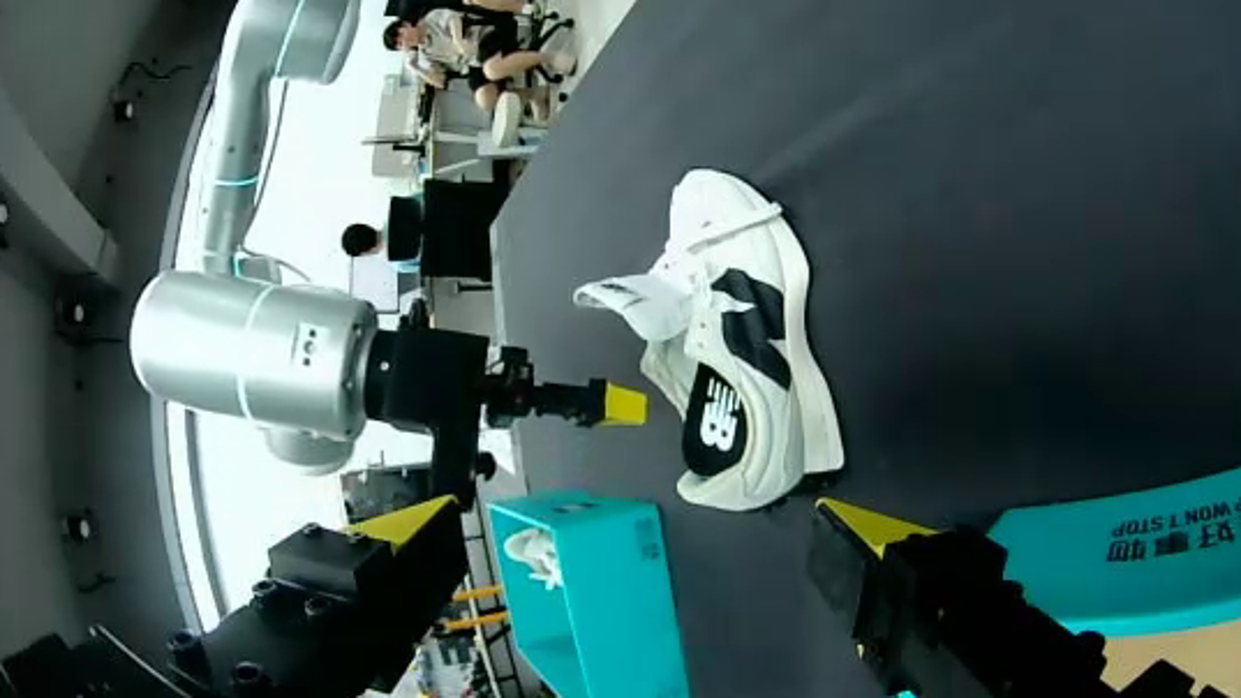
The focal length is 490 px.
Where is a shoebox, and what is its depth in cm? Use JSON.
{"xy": [599, 634], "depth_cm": 48.7}
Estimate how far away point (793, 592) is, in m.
0.381
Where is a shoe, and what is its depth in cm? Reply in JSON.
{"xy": [717, 310], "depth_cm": 35.2}
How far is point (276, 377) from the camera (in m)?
0.233
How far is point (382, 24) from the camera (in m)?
3.478
